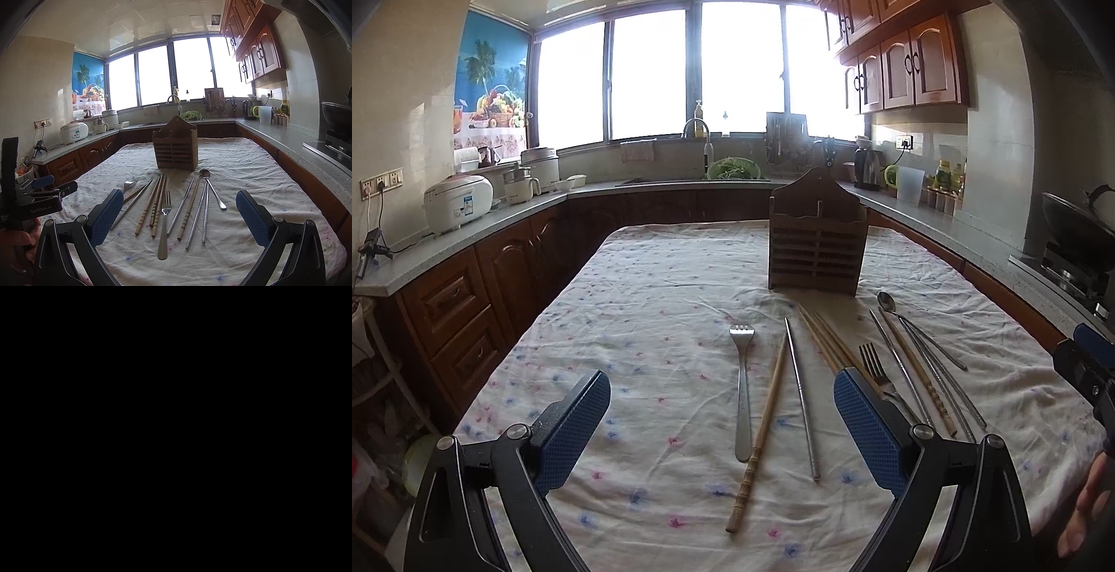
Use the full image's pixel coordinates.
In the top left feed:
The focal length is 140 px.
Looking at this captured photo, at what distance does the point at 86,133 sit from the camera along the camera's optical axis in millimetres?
1321

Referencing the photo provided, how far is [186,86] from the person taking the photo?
2020 mm

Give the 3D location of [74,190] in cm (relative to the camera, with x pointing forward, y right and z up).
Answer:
(16.3, -16.7, -6.4)

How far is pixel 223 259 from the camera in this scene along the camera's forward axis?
14.6cm

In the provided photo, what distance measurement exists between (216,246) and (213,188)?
17.4cm

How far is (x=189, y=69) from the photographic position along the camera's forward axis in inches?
76.10

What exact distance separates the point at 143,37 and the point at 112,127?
1628 millimetres

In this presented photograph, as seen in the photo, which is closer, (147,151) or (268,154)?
(268,154)

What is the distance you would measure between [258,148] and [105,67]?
291.8 cm

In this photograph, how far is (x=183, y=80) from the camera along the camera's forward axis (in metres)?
2.007

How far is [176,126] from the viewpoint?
1.624 feet

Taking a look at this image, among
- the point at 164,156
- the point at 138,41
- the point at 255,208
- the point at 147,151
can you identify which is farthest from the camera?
the point at 138,41

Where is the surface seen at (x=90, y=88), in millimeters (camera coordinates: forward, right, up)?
(1777, -1522, 1077)

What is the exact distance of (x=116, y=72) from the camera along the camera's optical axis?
2.129 metres

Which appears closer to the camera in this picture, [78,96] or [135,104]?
[78,96]

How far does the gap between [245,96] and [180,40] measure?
1.476 m

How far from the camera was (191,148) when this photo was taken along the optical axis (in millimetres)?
434

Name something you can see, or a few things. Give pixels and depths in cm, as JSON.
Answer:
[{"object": "metal spoon", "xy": [205, 174], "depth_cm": 40.9}, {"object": "wooden slatted utensil holder", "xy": [175, 149], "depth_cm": 45.6}]
